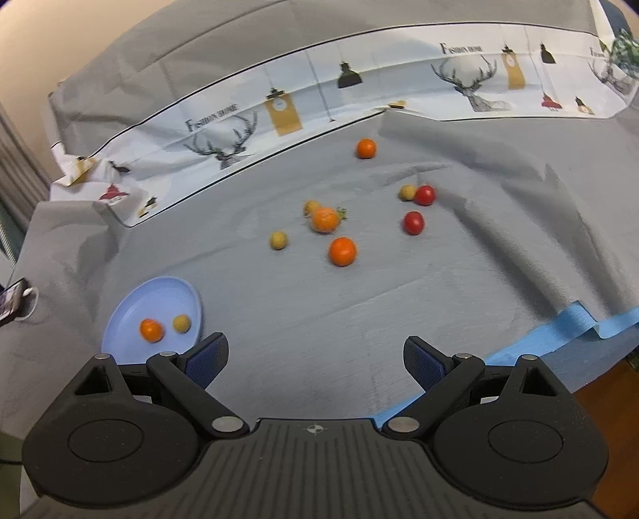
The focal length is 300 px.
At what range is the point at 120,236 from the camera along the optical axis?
1.883 ft

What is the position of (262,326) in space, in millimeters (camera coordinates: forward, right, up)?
(380, -70, -77)

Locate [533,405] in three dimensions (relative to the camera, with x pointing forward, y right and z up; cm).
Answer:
(5.4, 5.4, -3.4)

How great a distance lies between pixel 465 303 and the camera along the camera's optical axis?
1.081 ft

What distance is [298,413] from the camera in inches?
11.89

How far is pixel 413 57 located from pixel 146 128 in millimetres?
644

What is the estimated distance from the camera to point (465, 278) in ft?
1.143

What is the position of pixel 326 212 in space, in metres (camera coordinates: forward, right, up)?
(0.436, 0.015, 0.081)

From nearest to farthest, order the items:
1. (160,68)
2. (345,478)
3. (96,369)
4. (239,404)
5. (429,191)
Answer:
1. (345,478)
2. (96,369)
3. (239,404)
4. (429,191)
5. (160,68)

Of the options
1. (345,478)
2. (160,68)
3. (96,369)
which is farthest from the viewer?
(160,68)

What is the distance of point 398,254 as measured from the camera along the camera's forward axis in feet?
1.305

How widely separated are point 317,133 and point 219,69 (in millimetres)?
276

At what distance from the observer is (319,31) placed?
0.493 meters

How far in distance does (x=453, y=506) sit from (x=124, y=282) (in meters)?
0.611

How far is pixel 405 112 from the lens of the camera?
535 mm

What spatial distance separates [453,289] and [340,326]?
5.84 inches

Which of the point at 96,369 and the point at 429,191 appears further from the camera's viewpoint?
the point at 429,191

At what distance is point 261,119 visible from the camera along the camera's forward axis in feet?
2.057

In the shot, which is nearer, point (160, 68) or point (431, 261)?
point (431, 261)

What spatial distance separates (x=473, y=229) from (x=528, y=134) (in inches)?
14.04

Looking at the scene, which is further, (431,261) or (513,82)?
(513,82)

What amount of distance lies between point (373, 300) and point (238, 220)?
0.286 m

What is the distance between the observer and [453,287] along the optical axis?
0.345 metres
